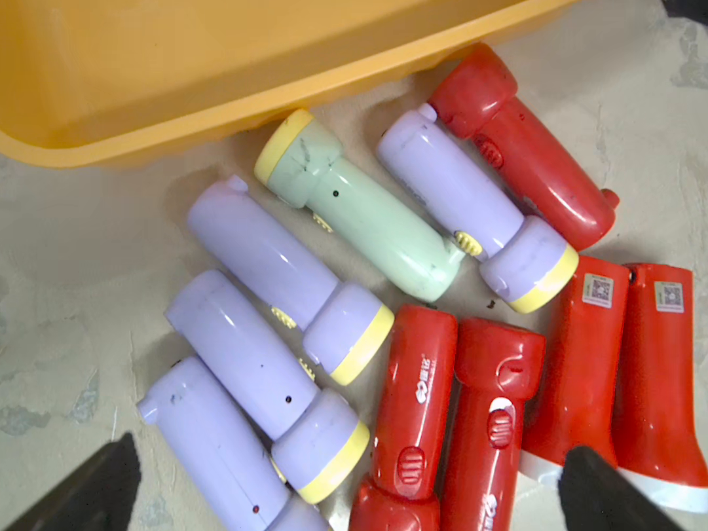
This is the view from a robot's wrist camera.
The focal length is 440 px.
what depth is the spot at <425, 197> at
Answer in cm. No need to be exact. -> 24 cm
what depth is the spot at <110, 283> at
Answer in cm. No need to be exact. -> 26 cm
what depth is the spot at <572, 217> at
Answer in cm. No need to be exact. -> 24 cm
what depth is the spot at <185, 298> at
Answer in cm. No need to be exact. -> 23 cm
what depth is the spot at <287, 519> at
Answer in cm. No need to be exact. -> 22 cm
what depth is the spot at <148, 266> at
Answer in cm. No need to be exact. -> 26 cm
